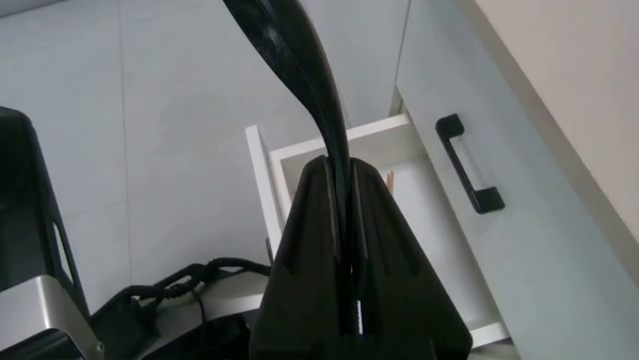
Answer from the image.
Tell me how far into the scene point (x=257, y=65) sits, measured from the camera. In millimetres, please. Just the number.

1271

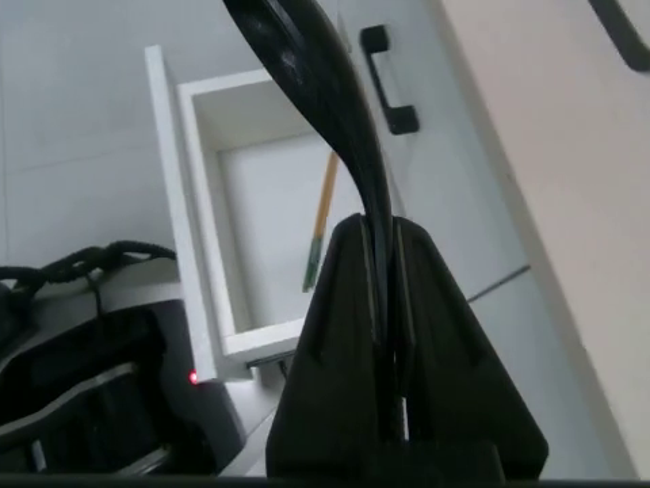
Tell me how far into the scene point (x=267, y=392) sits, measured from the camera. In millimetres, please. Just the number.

715

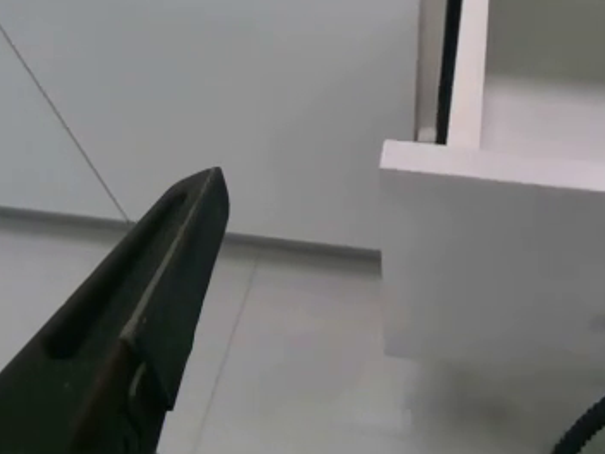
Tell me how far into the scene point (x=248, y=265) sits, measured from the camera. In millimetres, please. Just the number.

877

